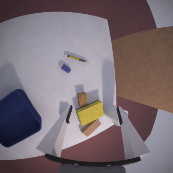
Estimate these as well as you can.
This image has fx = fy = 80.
Input: Does the direction the gripper faces take it within 38 mm of the block near column 82, row 99? Write 1 for yes and 0 for no.
Output: 0
Input: Which direction, left or right, aligns the end effector with the pencil?
Output: left
Input: How far do the arm's fingertips sit from the mug, in mm? A rough figure will do.
Output: 201
Input: Left of the end effector or right of it, where's the sponge near column 90, row 112?
Output: left
